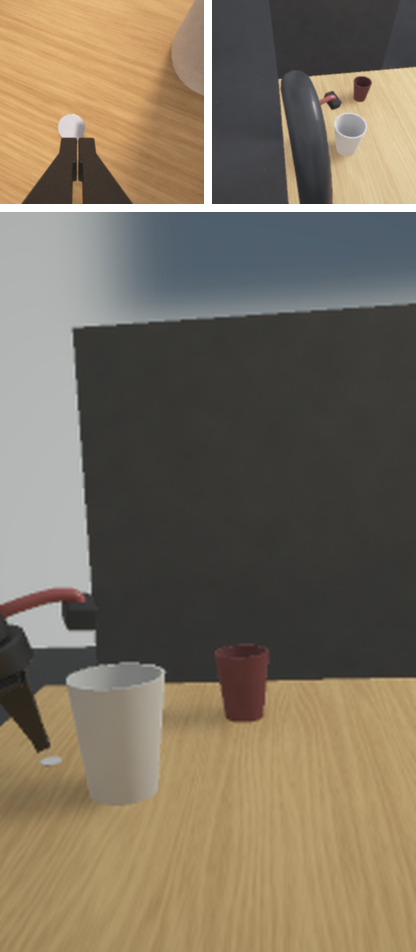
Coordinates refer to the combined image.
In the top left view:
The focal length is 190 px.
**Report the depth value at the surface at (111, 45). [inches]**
5.8

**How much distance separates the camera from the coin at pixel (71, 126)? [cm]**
15.2

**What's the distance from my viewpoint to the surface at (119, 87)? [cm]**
14.8

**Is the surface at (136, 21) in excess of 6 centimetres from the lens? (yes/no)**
yes

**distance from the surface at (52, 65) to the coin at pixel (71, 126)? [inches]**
2.0

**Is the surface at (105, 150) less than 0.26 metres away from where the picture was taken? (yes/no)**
yes

